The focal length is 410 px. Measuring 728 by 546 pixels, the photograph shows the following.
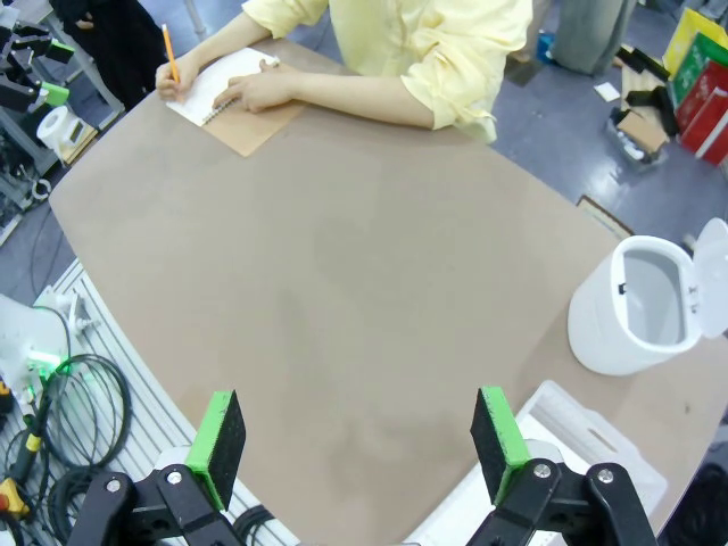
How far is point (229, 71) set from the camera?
0.73 m

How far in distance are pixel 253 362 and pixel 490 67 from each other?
0.55 meters

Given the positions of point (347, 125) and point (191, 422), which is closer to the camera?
point (191, 422)

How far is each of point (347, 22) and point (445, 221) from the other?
47.6 cm

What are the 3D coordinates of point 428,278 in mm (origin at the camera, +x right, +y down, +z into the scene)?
(84, -7, 539)

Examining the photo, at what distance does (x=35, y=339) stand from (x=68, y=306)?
0.387ft

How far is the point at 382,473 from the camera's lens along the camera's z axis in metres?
0.46

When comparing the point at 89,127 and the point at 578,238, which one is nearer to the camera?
the point at 578,238

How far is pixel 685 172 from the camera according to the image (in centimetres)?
155.5

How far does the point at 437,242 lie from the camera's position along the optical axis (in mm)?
556

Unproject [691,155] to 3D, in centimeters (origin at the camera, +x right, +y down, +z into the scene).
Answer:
(170.2, -66.9, 159.0)

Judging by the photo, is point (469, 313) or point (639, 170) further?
point (639, 170)

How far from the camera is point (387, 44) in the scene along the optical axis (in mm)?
692

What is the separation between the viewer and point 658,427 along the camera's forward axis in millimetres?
432

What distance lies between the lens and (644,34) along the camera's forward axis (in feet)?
6.55

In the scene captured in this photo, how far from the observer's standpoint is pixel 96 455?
620 mm

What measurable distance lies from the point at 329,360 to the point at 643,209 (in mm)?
1664

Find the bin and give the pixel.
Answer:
(631, 308)
